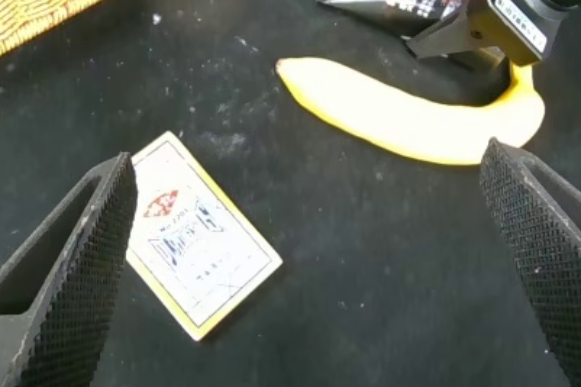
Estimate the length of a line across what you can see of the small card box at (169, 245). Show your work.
Actual size ≈ 6.0 cm
Edge pixels: (138, 273), (227, 196)
Size in pixels = √((227 − 138)² + (273 − 196)²) = 118 px
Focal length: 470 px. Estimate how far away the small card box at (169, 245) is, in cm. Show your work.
Distance = focal length × actual size / size in pixels = 470 × 6.0 / 118 = 23.9 cm
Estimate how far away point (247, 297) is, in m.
0.257
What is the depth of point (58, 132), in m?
0.262
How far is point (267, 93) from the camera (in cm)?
29.6
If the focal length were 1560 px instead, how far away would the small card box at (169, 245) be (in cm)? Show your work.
Distance = focal length × actual size / size in pixels = 1560 × 6.0 / 118 = 79.3 cm
